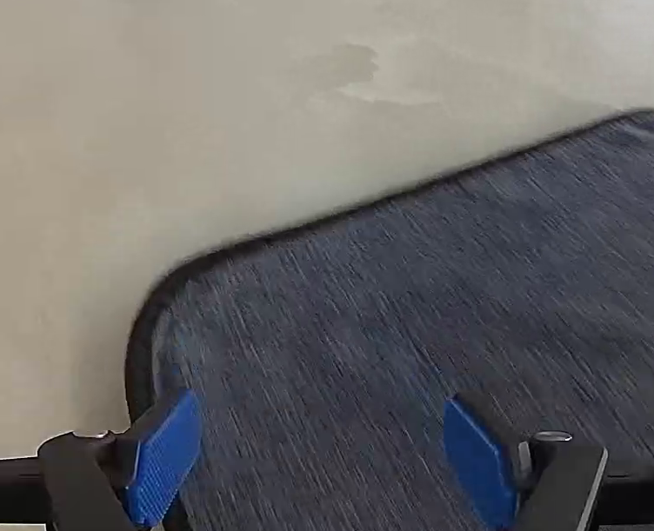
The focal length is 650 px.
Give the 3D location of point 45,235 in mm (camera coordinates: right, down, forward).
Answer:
(-111, -12, 240)

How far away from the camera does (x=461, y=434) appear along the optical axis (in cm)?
11.9

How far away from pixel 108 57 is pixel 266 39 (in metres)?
0.08

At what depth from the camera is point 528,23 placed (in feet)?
1.02

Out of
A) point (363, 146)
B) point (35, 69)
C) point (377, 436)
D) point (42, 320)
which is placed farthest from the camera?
point (35, 69)

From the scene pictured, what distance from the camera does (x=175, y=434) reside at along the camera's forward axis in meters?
0.11

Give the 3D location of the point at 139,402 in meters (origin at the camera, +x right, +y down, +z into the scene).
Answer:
(-0.058, 0.043, 0.194)

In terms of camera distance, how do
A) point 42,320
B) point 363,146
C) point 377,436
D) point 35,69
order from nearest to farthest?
point 377,436, point 42,320, point 363,146, point 35,69

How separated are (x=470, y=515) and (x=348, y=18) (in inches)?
9.65

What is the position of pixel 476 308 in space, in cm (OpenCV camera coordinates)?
(4.9, 1.4, 21.1)

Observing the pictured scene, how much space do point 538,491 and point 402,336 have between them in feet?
0.41

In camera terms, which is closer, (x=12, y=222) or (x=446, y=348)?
(x=446, y=348)

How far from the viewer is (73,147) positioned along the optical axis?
268 millimetres

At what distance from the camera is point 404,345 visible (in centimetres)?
20.5

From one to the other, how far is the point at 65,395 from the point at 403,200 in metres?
0.14

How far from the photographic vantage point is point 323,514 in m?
0.17

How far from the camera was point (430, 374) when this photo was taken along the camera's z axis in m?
0.20

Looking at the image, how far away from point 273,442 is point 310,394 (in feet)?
0.06

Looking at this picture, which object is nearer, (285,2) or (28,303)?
(28,303)

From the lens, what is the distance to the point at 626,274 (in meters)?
0.22

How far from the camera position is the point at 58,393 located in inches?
7.84

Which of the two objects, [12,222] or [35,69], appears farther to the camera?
[35,69]

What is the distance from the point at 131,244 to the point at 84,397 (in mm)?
63
